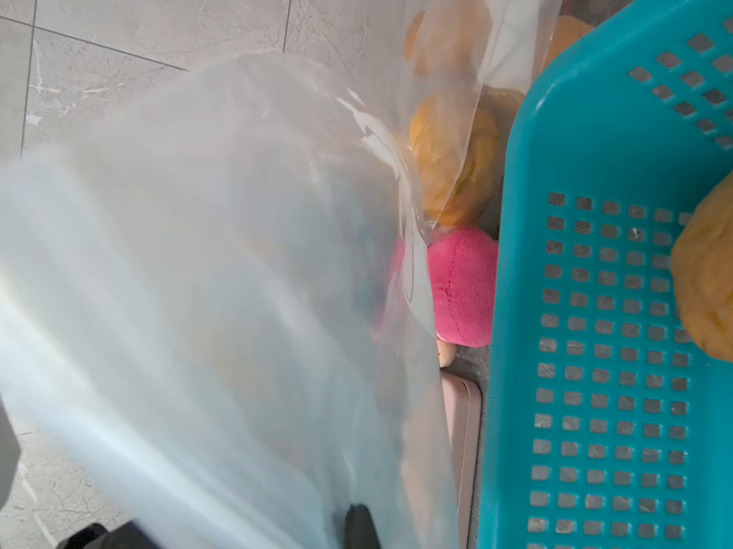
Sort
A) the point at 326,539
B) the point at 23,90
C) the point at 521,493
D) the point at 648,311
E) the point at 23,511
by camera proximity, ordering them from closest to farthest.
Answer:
1. the point at 326,539
2. the point at 521,493
3. the point at 648,311
4. the point at 23,90
5. the point at 23,511

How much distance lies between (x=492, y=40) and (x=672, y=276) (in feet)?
0.595

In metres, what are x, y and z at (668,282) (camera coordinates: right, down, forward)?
(0.146, 0.004, 0.212)

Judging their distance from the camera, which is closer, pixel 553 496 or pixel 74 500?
pixel 553 496

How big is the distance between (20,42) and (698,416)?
0.621m

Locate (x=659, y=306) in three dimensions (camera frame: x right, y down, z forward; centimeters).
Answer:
(14.1, 1.5, 21.0)

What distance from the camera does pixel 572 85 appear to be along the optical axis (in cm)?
18.1

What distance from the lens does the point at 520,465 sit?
18.8 cm

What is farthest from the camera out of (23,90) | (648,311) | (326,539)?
(23,90)

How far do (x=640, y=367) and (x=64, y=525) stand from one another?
1.948 feet

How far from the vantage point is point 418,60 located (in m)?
0.371

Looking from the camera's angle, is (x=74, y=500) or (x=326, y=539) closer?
(x=326, y=539)

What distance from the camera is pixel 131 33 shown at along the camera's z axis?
17.86 inches

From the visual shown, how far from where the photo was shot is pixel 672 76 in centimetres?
16.7

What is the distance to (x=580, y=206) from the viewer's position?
0.673ft

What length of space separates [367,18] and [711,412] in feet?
1.696

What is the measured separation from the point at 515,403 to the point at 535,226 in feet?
0.247

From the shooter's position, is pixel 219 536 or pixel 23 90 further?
pixel 23 90

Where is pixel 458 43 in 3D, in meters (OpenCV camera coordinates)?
(0.069, -0.164, 0.329)

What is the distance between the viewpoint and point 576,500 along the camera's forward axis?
0.194 meters

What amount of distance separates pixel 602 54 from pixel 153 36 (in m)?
0.467

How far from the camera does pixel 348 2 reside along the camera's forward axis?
1.731 feet

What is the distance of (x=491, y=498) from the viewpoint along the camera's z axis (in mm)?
187
